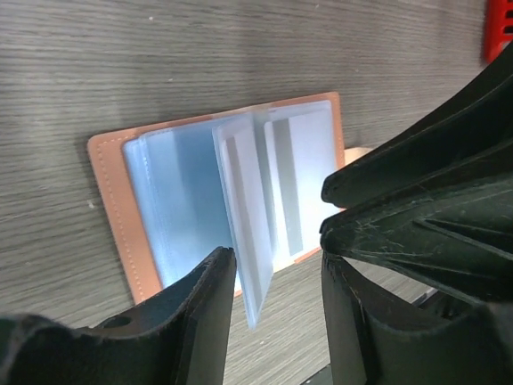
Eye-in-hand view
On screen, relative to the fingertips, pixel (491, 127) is higher.
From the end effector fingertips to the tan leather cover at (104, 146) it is 8.6 centimetres.
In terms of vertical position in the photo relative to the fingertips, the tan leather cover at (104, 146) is further up.
